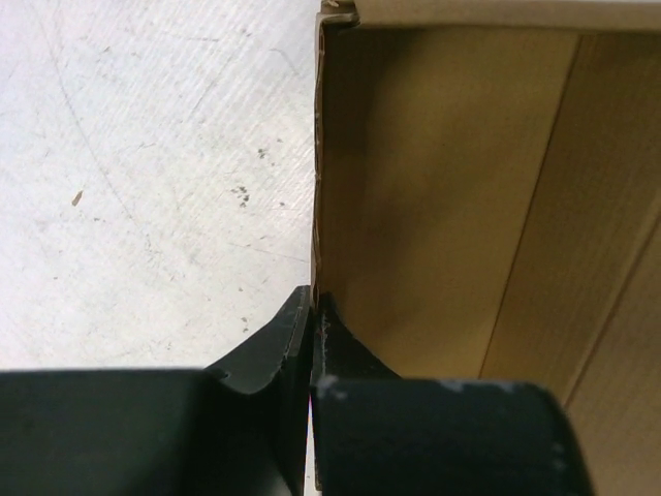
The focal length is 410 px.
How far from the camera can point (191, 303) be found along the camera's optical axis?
0.827ft

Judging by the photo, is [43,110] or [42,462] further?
[43,110]

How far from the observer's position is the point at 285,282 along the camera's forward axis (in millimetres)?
232

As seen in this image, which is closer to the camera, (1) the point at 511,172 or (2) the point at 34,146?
(1) the point at 511,172

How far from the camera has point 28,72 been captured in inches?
9.12

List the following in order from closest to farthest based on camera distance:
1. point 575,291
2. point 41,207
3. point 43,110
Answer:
point 575,291, point 43,110, point 41,207

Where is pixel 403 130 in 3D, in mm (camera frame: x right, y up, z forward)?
(34, 55, 184)

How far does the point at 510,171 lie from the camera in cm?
18.4

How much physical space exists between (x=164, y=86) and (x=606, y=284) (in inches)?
8.86

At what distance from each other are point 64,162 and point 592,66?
0.28 metres

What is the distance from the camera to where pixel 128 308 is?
0.27 metres

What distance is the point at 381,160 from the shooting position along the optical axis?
0.19 m

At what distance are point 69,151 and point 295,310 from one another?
0.676ft

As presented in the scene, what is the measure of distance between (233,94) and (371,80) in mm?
74

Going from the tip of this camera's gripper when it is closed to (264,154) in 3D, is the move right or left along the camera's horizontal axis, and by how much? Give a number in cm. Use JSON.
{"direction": "left", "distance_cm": 2.8}

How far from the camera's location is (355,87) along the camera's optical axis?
0.589 feet

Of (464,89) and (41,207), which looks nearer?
(464,89)

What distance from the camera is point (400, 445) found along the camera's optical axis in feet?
0.10

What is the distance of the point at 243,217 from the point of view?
226 mm

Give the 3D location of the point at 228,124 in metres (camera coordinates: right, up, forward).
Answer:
(-0.052, 0.067, 0.213)

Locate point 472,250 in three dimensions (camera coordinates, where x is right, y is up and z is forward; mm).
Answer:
(71, 1, 199)

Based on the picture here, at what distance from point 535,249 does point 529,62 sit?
0.08 meters

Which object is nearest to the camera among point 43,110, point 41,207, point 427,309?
point 427,309

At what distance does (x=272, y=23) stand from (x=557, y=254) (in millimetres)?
168

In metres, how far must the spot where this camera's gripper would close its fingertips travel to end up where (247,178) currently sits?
0.10

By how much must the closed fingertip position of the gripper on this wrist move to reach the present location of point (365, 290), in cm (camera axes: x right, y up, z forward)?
(2.4, -0.3, 6.6)

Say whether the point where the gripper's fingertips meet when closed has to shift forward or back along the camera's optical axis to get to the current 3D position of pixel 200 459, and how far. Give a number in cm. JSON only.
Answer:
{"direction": "back", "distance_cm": 11.4}
